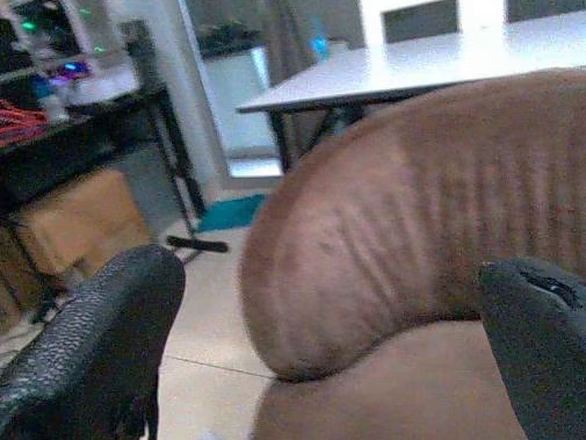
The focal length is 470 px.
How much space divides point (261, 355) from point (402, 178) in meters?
0.36

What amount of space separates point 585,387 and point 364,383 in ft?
2.22

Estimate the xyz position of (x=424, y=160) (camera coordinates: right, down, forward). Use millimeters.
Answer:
(211, -94, 760)

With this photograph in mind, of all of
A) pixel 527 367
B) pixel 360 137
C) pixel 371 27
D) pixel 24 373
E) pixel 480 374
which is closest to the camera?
pixel 24 373

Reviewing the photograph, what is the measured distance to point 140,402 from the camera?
0.251 ft

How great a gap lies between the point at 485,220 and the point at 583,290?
0.70m

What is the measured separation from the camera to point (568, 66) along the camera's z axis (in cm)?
75.6

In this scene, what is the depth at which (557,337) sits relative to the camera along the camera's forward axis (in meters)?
0.07

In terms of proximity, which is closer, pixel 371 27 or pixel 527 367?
pixel 527 367

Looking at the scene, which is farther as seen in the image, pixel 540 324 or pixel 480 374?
pixel 480 374

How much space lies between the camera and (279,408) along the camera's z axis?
70.9 cm

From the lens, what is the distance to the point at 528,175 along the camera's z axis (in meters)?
0.70

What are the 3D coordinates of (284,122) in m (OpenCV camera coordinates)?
(-0.018, -0.234, 1.152)

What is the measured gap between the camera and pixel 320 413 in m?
0.66

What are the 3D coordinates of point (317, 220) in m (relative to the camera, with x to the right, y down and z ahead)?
(0.038, 0.001, 0.722)

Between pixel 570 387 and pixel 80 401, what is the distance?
0.230ft

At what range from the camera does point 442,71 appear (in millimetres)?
967

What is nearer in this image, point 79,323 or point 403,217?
point 79,323

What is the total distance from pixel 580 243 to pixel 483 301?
68.5cm

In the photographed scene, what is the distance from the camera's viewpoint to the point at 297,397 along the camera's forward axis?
71.4 centimetres

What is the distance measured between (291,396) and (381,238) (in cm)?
28.3

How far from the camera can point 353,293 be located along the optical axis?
2.409ft

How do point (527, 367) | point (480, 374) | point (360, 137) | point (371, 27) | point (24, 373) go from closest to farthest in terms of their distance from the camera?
point (24, 373), point (527, 367), point (480, 374), point (360, 137), point (371, 27)
